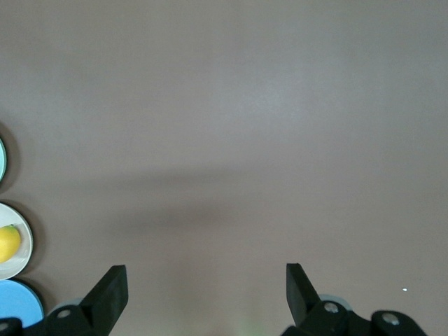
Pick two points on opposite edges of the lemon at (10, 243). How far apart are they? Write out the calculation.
True span ≈ 7.6 cm
Edges: (10, 225), (10, 258)
Span in the image = 258 - 225 = 33 px
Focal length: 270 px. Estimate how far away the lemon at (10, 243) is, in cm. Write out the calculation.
Depth = focal length × true span / span in the image = 270 × 7.6 / 33 = 62.2 cm
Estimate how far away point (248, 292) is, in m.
0.633
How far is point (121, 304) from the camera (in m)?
0.140
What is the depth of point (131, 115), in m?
0.578
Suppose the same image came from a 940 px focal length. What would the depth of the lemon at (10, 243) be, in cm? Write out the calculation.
Depth = focal length × true span / span in the image = 940 × 7.6 / 33 = 216.5 cm
